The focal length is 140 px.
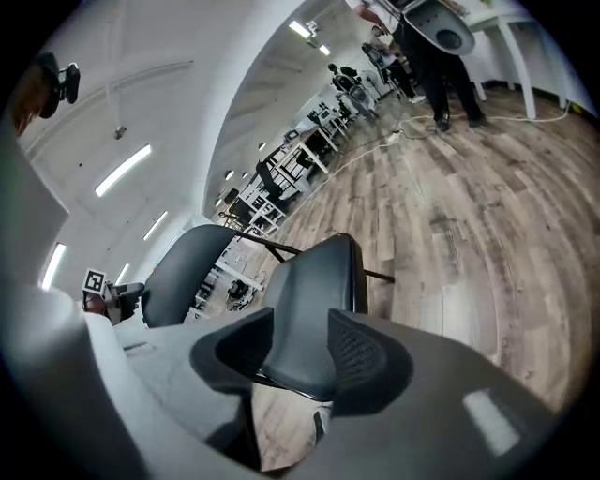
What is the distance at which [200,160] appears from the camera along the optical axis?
3.069 metres

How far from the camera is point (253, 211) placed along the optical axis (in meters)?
2.913

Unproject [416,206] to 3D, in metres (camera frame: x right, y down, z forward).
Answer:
(0.674, -0.190, 0.687)

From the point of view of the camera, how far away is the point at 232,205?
2590mm

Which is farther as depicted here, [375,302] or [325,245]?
[375,302]

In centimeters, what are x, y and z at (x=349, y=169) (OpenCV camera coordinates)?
(65.2, -96.6, 178.4)

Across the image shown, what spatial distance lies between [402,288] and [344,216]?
802mm

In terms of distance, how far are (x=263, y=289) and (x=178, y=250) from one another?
1.223 metres

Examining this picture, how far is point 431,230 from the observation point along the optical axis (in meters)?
0.548

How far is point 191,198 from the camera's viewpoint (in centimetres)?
471.2

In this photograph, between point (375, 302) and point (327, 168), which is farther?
point (327, 168)

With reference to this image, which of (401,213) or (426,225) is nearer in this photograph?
(426,225)

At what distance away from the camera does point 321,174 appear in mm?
2639

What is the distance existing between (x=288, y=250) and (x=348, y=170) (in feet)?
5.692

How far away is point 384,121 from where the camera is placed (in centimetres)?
198.4

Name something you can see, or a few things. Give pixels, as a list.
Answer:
- seat [315,308]

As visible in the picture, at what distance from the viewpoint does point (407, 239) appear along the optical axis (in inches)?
24.94

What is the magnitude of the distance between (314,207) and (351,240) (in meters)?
1.536
